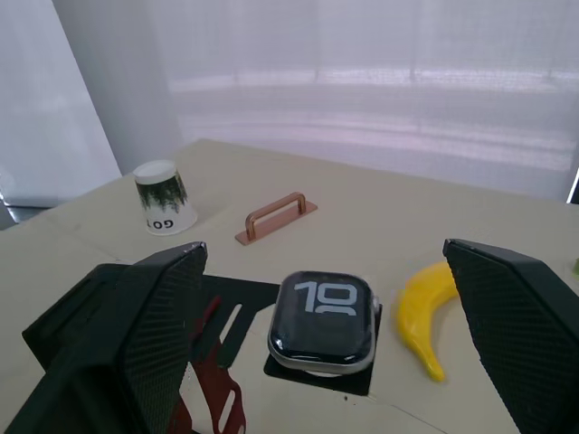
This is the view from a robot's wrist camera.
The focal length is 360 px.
<question>Tell me the distance from the viewpoint to pixel (221, 55).</question>
<answer>It's 88.3 cm away.</answer>
<question>Less than 10 cm from the camera: is that where pixel (147, 313) is?</question>
<answer>Yes</answer>
<question>Camera distance of pixel (184, 205)?</question>
<answer>The depth is 52.8 cm.</answer>
<question>From the camera's point of view, how much farther is pixel (527, 146) than pixel (550, 344)?</question>
<answer>54.7 cm farther.</answer>
<question>is pixel (165, 292) behind pixel (383, 122) depth-wise</question>
<answer>No</answer>
<question>Please determine how far apart pixel (184, 205) and pixel (165, 292) are.</question>
<answer>Best guess: 47.4 cm.</answer>
<question>What's the length of the vector from pixel (147, 313) to pixel (550, 344)?</question>
<answer>They're about 7.2 cm apart.</answer>
<question>What's the length of the vector from pixel (383, 122) to pixel (527, 146)?</question>
<answer>About 26.1 cm apart.</answer>
